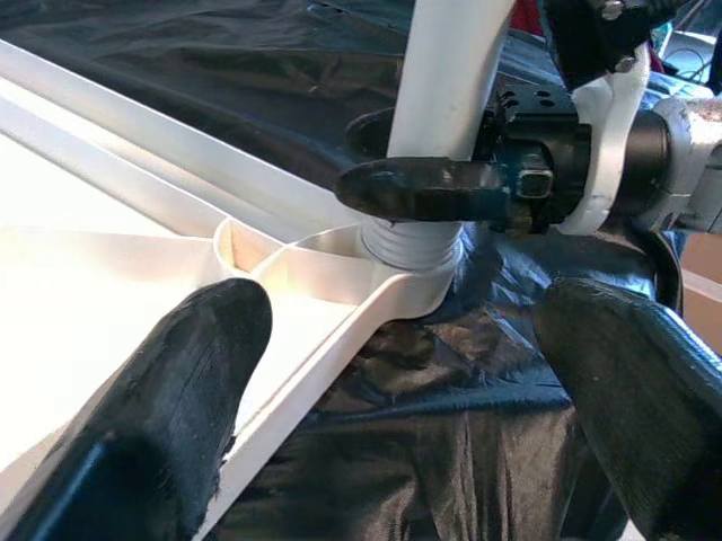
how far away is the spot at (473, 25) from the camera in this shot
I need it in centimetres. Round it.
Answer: 16 centimetres, roughly.
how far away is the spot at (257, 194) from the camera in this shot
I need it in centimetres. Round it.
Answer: 24 centimetres, roughly.
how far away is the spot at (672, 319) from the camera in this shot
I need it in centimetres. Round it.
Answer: 7 centimetres, roughly.
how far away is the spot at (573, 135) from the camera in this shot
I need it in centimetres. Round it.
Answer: 18 centimetres, roughly.
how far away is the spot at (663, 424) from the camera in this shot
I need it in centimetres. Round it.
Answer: 7 centimetres, roughly.
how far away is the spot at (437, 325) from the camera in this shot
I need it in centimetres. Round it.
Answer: 21 centimetres, roughly.
